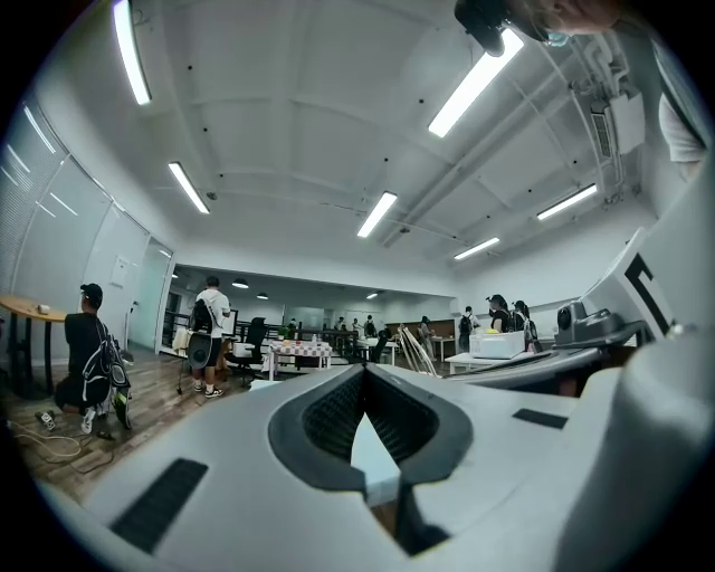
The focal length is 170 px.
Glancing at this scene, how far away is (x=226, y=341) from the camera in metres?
2.38

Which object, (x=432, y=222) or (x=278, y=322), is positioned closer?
(x=432, y=222)

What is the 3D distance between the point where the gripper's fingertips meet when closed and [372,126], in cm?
271.7

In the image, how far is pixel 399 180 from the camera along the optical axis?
8.548 ft

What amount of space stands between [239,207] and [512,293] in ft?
22.88

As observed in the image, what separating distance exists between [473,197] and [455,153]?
1027 millimetres

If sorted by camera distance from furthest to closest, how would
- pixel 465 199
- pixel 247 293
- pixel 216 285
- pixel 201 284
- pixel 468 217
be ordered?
pixel 247 293 → pixel 201 284 → pixel 468 217 → pixel 465 199 → pixel 216 285

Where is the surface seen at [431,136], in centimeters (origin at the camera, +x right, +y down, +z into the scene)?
(97.6, -197.5, 173.8)

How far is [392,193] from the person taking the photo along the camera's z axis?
2.00m

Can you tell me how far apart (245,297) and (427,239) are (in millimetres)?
6001

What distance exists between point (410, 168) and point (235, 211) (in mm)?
3987

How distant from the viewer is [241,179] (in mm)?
2545

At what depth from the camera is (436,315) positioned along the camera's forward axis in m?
5.33

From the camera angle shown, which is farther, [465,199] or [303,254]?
[303,254]

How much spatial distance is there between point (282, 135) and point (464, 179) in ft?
9.20

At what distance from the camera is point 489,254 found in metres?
3.59

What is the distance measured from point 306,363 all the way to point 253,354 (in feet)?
4.52

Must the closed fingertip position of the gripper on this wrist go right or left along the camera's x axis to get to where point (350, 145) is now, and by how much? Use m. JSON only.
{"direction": "left", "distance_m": 0.140}

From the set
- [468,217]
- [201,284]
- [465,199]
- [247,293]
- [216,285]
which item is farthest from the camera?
[247,293]

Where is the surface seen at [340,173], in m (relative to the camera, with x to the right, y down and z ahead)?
(-0.326, -1.884, 2.587)

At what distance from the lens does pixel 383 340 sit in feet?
9.95

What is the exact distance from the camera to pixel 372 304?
5.36m

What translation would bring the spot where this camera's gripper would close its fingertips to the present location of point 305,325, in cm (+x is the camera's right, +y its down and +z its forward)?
(-173.6, 131.5, 509.4)

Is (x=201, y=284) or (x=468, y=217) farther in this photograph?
(x=201, y=284)

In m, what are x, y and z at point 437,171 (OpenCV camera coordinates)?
(1.270, -1.822, 2.304)

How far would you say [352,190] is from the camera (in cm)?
293.5

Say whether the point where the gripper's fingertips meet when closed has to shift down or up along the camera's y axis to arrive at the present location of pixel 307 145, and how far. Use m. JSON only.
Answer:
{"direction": "up", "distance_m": 2.137}
